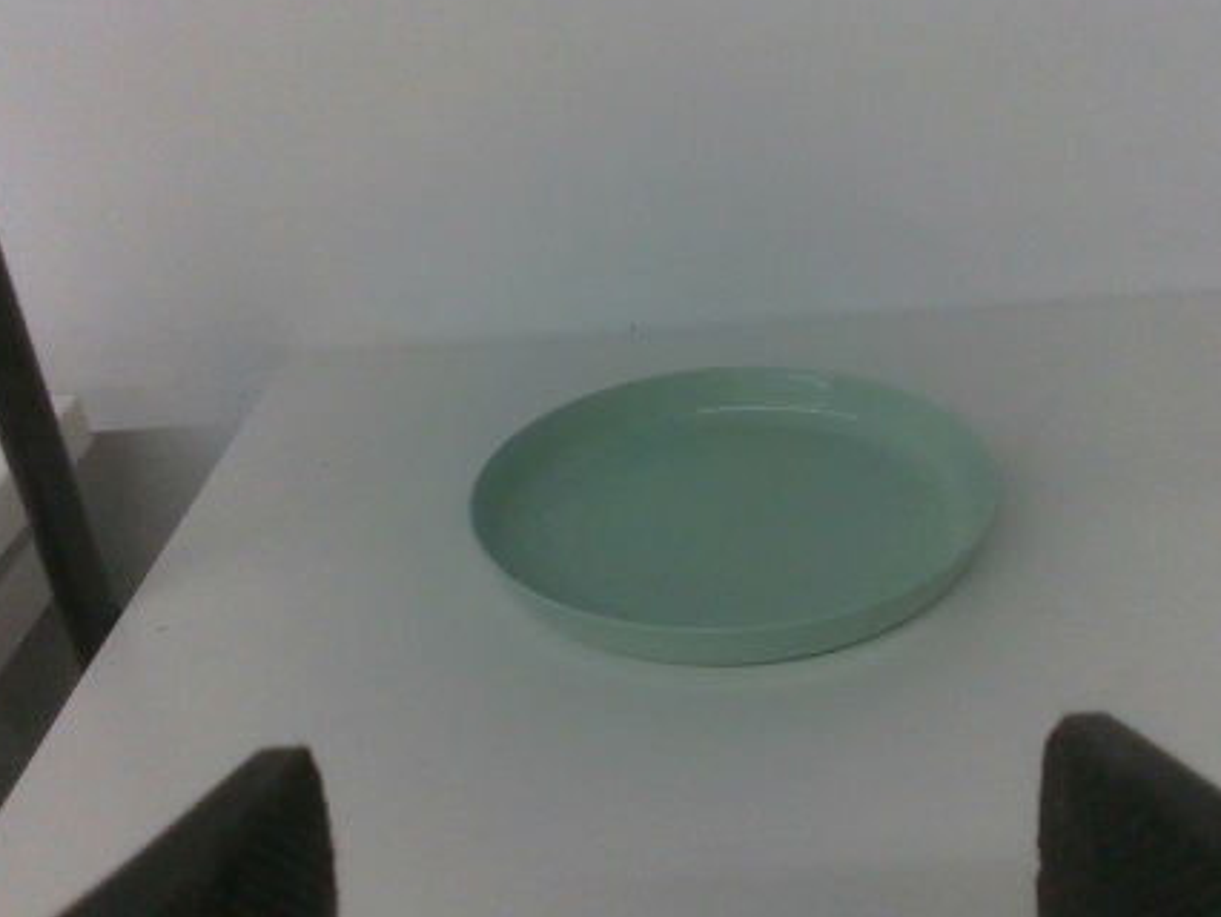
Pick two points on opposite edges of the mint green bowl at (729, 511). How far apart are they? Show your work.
Real size: about 18.5 cm
Edge pixels: (474, 515), (990, 515)
Apparent size = 990 - 474 = 516 px
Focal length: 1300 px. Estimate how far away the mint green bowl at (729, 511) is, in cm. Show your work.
Depth = focal length * real size / apparent size = 1300 * 18.5 / 516 = 46.6 cm
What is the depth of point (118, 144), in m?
0.606
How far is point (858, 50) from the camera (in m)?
0.581
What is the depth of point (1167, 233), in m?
0.622
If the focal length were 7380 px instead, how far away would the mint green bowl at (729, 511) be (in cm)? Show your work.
Depth = focal length * real size / apparent size = 7380 * 18.5 / 516 = 264.6 cm
